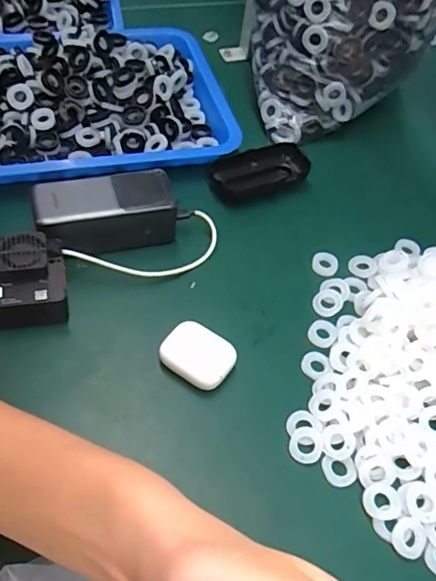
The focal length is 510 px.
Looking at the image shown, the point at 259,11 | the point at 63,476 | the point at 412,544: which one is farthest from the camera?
the point at 259,11

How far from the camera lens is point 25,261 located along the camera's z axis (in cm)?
41.3

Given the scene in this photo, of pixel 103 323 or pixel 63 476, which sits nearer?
pixel 63 476

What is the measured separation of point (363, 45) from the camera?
0.585m

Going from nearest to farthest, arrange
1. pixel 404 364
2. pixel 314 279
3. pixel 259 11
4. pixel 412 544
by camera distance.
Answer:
pixel 412 544
pixel 404 364
pixel 314 279
pixel 259 11

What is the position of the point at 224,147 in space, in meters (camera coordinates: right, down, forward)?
(0.006, -0.154, 0.569)

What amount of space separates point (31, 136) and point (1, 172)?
63 millimetres

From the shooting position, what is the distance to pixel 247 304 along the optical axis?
1.566ft

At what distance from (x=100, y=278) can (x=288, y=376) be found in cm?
18.7

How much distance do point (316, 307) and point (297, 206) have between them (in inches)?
5.36

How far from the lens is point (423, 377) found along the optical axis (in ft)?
1.410

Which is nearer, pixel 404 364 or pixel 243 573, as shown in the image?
pixel 243 573

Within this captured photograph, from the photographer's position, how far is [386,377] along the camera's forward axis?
0.421 meters

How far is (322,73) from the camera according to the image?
59.2 centimetres

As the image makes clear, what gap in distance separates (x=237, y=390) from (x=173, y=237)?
0.167m

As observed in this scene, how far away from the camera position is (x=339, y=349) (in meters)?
0.447

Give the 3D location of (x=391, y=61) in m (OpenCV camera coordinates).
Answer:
(0.196, -0.258, 0.616)

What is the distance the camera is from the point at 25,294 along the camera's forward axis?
0.410 meters

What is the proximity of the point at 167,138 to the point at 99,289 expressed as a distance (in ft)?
0.687

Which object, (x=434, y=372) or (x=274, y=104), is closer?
(x=434, y=372)

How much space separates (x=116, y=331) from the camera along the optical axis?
16.94 inches

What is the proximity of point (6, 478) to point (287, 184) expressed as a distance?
1.438 ft

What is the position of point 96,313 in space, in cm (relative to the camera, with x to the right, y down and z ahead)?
(-10.6, 2.0, 43.9)
